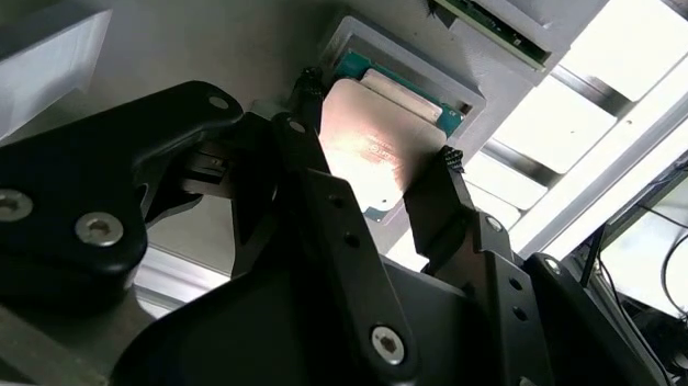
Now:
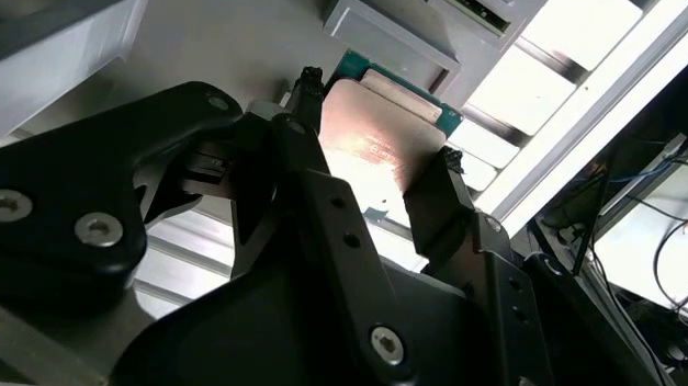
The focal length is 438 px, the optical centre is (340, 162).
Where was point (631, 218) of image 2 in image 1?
[639, 227]
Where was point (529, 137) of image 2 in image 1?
[559, 176]
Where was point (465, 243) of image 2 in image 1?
on the gripper
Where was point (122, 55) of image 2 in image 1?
[80, 86]
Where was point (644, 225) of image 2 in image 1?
[654, 233]
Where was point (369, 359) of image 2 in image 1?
on the gripper
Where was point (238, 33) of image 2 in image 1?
[218, 60]
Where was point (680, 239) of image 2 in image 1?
out of view
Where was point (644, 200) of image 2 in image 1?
[653, 208]
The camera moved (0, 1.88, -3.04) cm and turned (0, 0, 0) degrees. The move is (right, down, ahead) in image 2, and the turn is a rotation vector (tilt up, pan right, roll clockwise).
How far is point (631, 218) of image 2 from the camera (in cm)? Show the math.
Same point in image 1: (639, 227)
Lens distortion: small
Corrected for the turn = (639, 227) rotated by (0, 0, 0) degrees = (639, 227)
Disparity in y = 227 - 218 = 9 px, too small to triangulate
Estimated depth ≈ 115.9 cm
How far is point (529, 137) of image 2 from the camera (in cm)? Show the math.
Same point in image 1: (559, 176)
Lens distortion: small
Corrected for the turn = (559, 176) rotated by (0, 0, 0) degrees = (559, 176)
Disparity in y = 176 - 137 = 39 px
Pixels from centre = 176 - 162 = 14 px
Depth = (focal length × move down - pixels from centre × move ahead) / disparity = (438 × 1.88 - 14 × (-3.04)) / 39 = (823.44 - (-42.56)) / 39 = 866 / 39 = 22.2 cm
